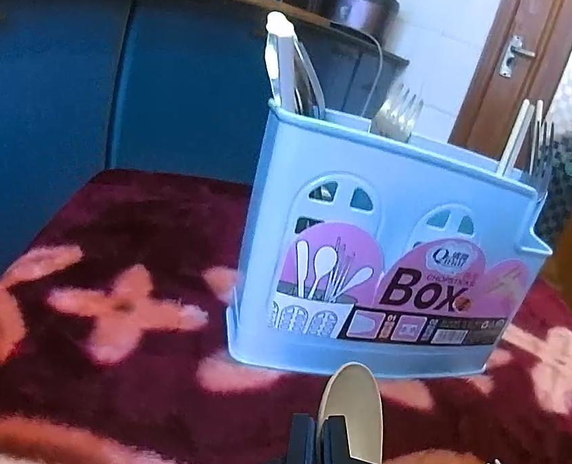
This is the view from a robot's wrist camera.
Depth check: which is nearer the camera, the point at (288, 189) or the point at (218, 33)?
the point at (288, 189)
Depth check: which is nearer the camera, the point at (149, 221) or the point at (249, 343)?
the point at (249, 343)
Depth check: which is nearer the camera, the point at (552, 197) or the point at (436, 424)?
the point at (436, 424)
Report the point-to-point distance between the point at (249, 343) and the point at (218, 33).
approximately 25.6 inches
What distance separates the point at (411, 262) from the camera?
approximately 8.2 inches
